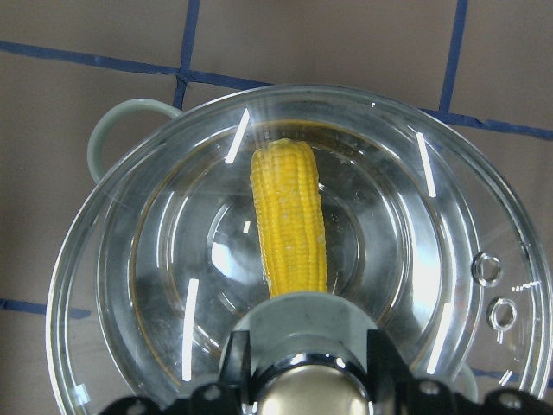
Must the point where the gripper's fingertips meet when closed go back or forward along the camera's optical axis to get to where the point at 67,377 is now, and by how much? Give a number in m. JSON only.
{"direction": "forward", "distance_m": 0.027}

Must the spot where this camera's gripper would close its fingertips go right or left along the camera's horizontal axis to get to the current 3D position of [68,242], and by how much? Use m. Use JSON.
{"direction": "left", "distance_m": 0.109}

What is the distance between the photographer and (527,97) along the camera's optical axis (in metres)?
0.369

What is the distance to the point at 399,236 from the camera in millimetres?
269

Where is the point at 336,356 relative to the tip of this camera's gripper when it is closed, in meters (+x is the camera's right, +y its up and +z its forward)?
(0.008, 0.007, -0.023)

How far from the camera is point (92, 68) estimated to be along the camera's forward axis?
36.2cm

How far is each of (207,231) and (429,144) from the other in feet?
0.511

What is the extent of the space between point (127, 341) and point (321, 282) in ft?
0.439

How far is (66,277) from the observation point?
187 millimetres

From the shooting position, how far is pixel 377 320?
0.943 ft

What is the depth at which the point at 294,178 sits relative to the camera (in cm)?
27.6

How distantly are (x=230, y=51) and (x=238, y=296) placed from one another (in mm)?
217

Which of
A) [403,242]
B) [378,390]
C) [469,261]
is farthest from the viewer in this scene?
[403,242]

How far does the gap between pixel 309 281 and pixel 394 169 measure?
3.92 inches

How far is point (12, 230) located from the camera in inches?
14.74

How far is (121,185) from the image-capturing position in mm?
200

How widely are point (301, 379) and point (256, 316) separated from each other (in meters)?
0.032

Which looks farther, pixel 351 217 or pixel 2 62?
pixel 2 62

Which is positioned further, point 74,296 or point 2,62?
point 2,62

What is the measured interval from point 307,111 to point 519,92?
0.264 metres

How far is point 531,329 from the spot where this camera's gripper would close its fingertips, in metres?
0.116

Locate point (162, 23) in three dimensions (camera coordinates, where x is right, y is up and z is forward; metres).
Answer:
(-0.104, 0.165, 0.360)

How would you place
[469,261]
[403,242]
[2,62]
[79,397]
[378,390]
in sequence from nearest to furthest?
[378,390] → [79,397] → [469,261] → [403,242] → [2,62]

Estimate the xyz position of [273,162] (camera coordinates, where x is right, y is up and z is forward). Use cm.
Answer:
(-0.3, 3.1, 27.5)

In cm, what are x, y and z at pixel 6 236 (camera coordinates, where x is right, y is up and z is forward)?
(-25.5, -2.7, 37.5)

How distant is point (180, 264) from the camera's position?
27.1 centimetres

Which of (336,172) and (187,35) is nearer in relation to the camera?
(336,172)
